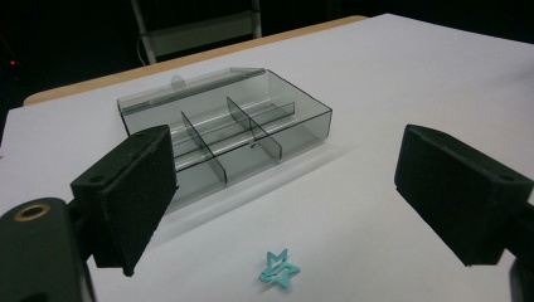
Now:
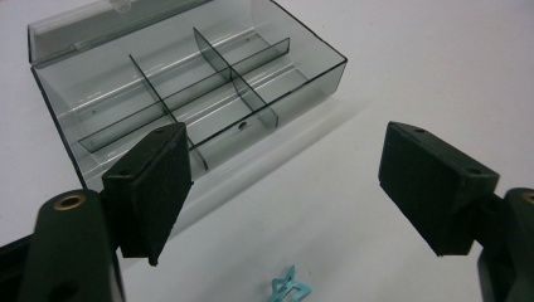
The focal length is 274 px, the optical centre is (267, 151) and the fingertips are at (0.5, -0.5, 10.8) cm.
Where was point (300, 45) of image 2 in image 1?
[301, 106]
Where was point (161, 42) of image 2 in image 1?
[205, 105]
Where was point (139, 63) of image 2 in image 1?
[187, 116]
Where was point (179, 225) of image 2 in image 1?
[194, 223]
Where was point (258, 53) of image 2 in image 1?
[270, 111]
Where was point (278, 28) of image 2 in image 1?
[287, 98]
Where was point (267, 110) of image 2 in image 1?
[269, 139]
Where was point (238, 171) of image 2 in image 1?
[250, 187]
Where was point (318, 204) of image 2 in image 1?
[311, 211]
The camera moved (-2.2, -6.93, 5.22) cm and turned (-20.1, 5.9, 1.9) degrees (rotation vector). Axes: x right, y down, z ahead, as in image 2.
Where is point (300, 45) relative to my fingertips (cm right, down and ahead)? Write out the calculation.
Match in image 1: (301, 106)
Lens distortion: small
Corrected for the turn = (301, 106) rotated by (20.1, -5.9, -1.9) degrees = (271, -4)
Shift in y = -4 - 45 = -49 px
Pixels from centre = -4 - 151 = -155 px
Depth = (focal length * move down - pixels from centre * move ahead) / shift = (274 * (-6.93) - (-155) * 5.22) / (-49) = (-1898.82 - (-809.1)) / (-49) = -1089.72 / (-49) = 22.2 cm
Right of the camera = (x - centre x) * depth / focal length = (300 - 267) * 22.2 / 274 = 2.7 cm
Down from the camera = (y - centre y) * depth / focal length = (45 - 151) * 22.2 / 274 = -8.6 cm
Offset = (right, down, depth) - fingertips = (2.7, -8.6, 22.2) - (0.5, -0.5, 10.8) = (2.2, -8.1, 11.4) cm
Between the fingers? no
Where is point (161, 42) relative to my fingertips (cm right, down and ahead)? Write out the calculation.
Match in image 1: (205, 105)
Lens distortion: small
Corrected for the turn = (205, 105) rotated by (20.1, -5.9, -1.9) degrees = (160, -5)
Shift in y = -5 - 42 = -47 px
Pixels from centre = -5 - 151 = -156 px
Depth = (focal length * move down - pixels from centre * move ahead) / shift = (274 * (-6.93) - (-156) * 5.22) / (-47) = (-1898.82 - (-814.32)) / (-47) = -1084.5 / (-47) = 23.1 cm
Right of the camera = (x - centre x) * depth / focal length = (161 - 267) * 23.1 / 274 = -8.9 cm
Down from the camera = (y - centre y) * depth / focal length = (42 - 151) * 23.1 / 274 = -9.2 cm
Offset = (right, down, depth) - fingertips = (-8.9, -9.2, 23.1) - (0.5, -0.5, 10.8) = (-9.4, -8.7, 12.3) cm
Between the fingers? no
